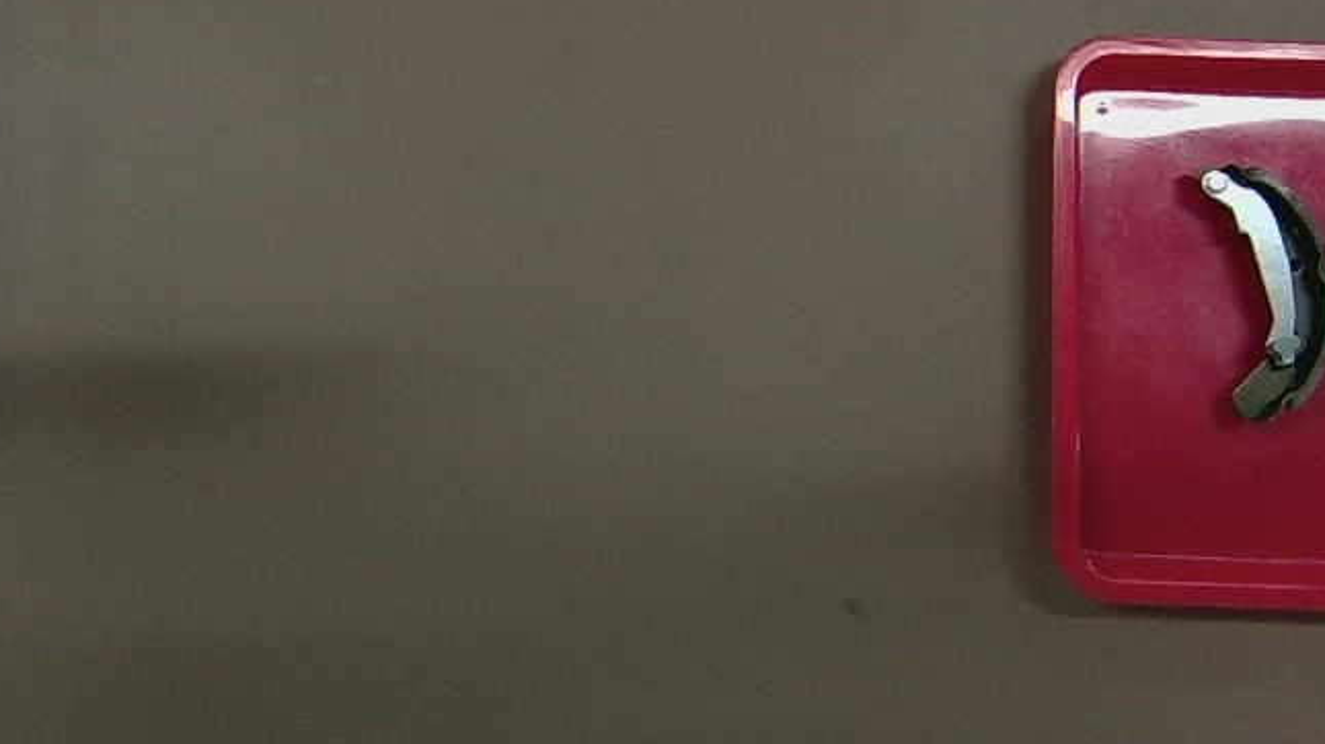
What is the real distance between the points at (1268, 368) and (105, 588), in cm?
69.9
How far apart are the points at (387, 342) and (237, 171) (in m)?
0.141
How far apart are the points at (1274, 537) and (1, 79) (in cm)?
82.1
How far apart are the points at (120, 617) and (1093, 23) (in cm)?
69.3
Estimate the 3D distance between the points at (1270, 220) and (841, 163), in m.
0.255
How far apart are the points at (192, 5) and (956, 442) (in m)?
0.540
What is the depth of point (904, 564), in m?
0.839
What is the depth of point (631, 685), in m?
0.833
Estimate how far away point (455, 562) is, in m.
0.839
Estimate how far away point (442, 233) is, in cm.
86.1
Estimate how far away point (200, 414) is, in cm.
84.7
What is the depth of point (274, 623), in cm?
83.8
